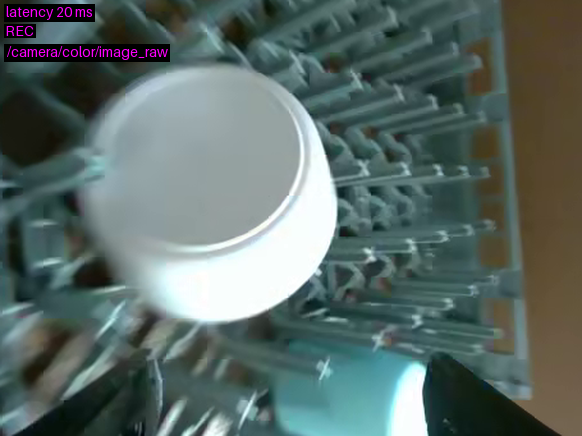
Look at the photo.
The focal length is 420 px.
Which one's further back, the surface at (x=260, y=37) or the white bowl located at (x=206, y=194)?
the surface at (x=260, y=37)
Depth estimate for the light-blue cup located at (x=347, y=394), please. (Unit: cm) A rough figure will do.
25 cm
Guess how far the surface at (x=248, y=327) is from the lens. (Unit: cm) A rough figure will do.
28 cm
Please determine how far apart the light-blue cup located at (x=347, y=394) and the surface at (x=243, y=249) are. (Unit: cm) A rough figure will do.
14 cm
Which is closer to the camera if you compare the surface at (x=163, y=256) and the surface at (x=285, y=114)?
the surface at (x=163, y=256)
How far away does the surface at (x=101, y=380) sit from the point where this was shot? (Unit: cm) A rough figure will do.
7 cm
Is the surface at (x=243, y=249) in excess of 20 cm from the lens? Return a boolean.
false
